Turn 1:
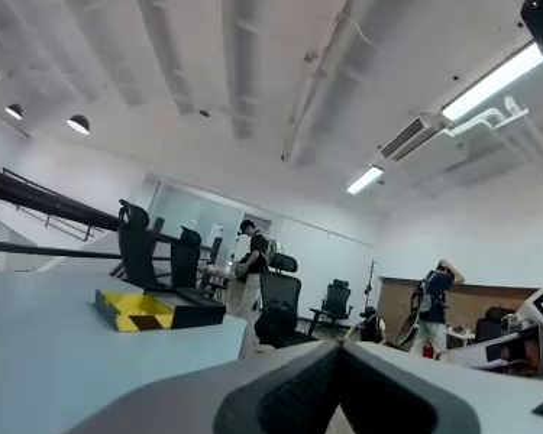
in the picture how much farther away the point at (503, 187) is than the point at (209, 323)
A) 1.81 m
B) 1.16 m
B) 1.16 m
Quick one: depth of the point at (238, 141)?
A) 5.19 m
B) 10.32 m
A) 5.19 m
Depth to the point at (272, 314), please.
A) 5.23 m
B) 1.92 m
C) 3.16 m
B) 1.92 m
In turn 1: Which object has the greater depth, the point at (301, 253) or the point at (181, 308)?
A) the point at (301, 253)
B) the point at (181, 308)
A) the point at (301, 253)
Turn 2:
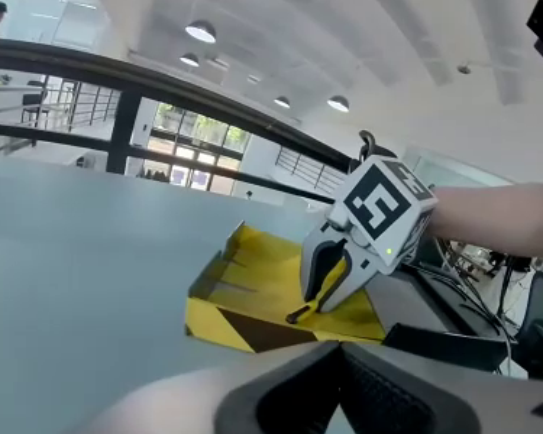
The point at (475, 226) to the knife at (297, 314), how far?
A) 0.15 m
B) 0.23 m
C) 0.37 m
B) 0.23 m
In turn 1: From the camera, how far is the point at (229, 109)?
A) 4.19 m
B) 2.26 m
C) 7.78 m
A) 4.19 m
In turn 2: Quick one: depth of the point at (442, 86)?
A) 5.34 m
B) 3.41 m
B) 3.41 m
